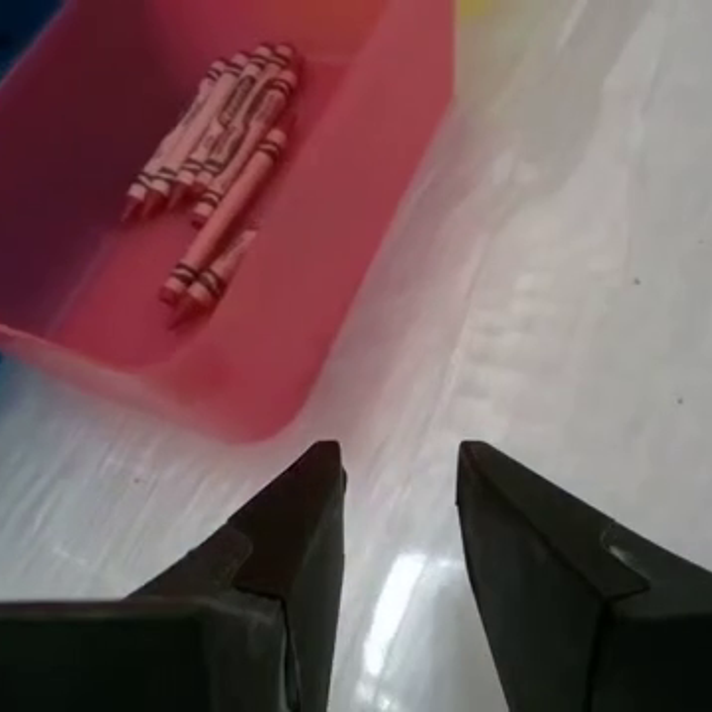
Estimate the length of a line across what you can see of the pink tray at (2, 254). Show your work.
Real size ≈ 13.3 cm
Edge pixels: (13, 73), (376, 249)
Apparent size = sqrt((376 - 13)^2 + (249 - 73)^2) = 403 px
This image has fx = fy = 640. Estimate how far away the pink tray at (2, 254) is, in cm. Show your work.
Depth = focal length * real size / apparent size = 640 * 13.3 / 403 = 21.1 cm
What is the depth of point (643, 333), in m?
0.182
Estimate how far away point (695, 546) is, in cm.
15.3
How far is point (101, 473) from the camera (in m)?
0.207
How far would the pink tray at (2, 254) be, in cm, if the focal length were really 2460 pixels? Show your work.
Depth = focal length * real size / apparent size = 2460 * 13.3 / 403 = 81.2 cm
